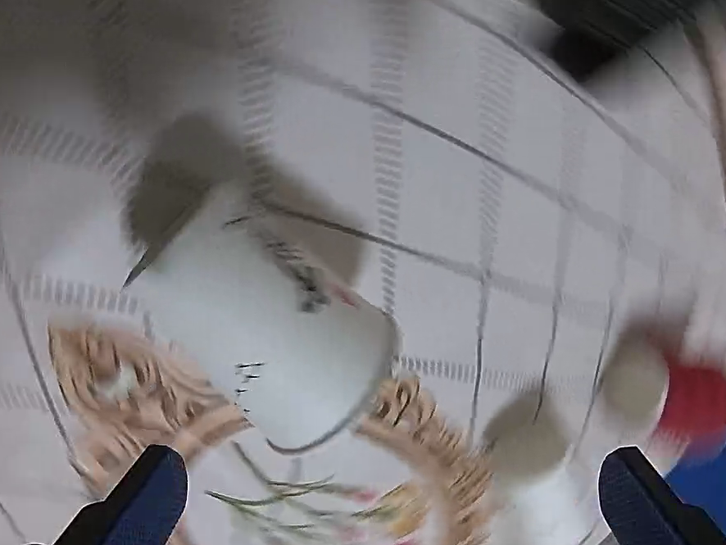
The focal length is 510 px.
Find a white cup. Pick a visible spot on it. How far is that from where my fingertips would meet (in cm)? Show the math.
Where the fingertips would meet: at (394, 446), depth: about 12.9 cm
White cup: at (301, 354), depth: about 16.6 cm
Forward = object depth - fingertip depth = 16.6 - 12.9 = 3.7 cm
Right of the fingertips: about -3.0 cm
Down from the fingertips: about -2.1 cm
Distance = sqrt(forward^2 + right^2 + down^2) = sqrt(3.7^2 + (-3.0)^2 + (-2.1)^2) = 5.2 cm
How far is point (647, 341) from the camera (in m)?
0.37
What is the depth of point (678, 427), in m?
0.33
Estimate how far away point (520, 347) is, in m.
0.31
